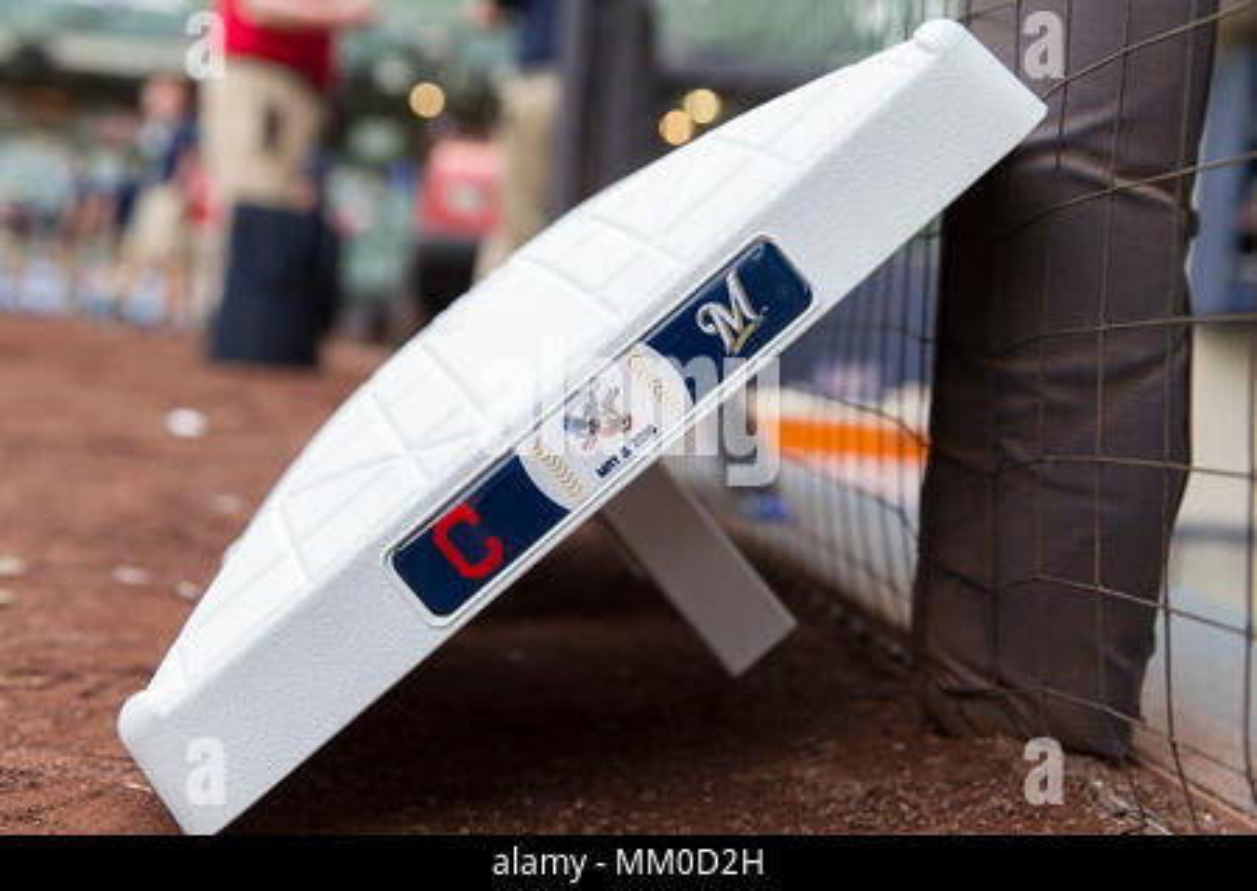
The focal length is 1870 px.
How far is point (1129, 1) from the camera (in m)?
0.720
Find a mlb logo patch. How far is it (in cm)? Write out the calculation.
Location: (604, 431)
Edges: (414, 593), (794, 269)
Size in the image = sqrt((794 - 414)**2 + (593 - 269)**2) = 499 px
Real size ~ 17.4 cm
Depth = focal length * real size / size in the image = 1870 * 17.4 / 499 = 65.2 cm
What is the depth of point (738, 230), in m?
0.658
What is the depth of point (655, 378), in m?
0.656
